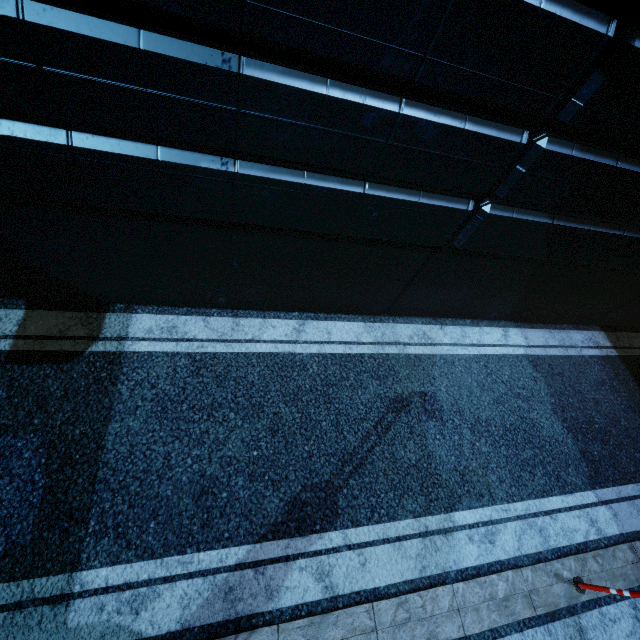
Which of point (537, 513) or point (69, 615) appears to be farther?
point (537, 513)

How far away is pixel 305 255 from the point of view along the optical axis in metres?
4.96

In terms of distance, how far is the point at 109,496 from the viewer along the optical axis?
411cm

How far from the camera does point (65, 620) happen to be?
3461mm

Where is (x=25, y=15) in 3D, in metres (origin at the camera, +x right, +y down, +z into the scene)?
(-2.07, -2.14, 2.25)

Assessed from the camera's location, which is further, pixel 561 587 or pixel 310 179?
pixel 561 587

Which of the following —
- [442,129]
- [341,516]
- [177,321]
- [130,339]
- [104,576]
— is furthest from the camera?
[177,321]

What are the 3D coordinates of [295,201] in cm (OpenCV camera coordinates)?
(-29, -142, 383)

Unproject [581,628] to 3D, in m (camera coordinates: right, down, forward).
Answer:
(3.88, 4.58, 4.75)

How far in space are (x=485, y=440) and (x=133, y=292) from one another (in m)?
6.74

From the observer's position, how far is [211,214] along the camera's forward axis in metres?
3.85

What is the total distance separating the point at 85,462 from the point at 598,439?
9.26 metres

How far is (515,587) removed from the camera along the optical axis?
188 inches

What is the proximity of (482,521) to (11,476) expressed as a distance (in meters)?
6.69

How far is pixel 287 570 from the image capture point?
419 centimetres

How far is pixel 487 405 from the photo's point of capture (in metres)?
6.39

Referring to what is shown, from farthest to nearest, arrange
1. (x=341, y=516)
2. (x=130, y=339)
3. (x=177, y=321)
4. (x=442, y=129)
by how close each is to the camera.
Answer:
1. (x=177, y=321)
2. (x=130, y=339)
3. (x=341, y=516)
4. (x=442, y=129)

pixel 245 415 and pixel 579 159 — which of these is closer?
pixel 579 159

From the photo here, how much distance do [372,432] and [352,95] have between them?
15.6 ft

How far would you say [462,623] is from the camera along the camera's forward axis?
14.3 ft

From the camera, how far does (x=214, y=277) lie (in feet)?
16.9

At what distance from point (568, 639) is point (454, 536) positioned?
2.00 metres

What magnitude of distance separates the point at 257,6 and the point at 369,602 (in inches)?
252
